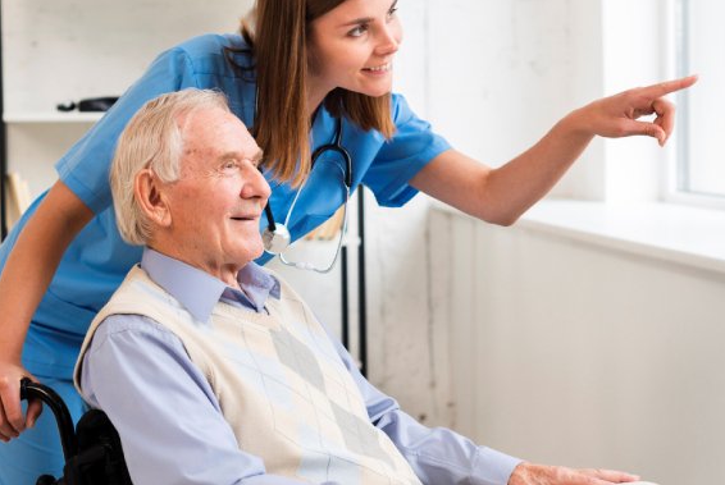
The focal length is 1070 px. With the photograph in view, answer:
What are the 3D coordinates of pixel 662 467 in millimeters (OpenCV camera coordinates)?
(530, 398, 1895)

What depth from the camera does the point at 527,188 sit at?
174cm

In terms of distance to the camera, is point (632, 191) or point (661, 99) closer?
point (661, 99)

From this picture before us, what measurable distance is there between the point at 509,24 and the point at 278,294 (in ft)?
6.90

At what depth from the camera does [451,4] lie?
336cm

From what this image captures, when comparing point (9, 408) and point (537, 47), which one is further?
point (537, 47)

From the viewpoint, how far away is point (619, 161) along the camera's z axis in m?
2.99

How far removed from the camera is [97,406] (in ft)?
3.99

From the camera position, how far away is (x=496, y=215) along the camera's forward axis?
179 cm

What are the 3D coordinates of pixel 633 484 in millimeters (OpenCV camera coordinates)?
(334, 299, 1325)

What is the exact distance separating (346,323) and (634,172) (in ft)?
3.22

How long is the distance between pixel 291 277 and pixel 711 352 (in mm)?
1862

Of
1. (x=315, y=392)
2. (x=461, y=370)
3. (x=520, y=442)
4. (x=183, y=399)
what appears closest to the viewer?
(x=183, y=399)

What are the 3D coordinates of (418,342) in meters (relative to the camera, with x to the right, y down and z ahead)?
(0.18, 0.32, 3.48)

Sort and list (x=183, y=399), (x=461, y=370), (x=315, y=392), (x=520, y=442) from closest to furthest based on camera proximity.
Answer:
(x=183, y=399), (x=315, y=392), (x=520, y=442), (x=461, y=370)

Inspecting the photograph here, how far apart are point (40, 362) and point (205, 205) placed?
443 mm

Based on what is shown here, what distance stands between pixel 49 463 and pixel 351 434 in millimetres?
481

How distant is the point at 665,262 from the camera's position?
1859 mm

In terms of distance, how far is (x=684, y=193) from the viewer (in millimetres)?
2867

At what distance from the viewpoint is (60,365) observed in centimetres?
157

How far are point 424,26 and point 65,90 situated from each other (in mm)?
1123

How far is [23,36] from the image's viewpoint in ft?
10.7

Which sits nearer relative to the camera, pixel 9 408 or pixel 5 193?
pixel 9 408
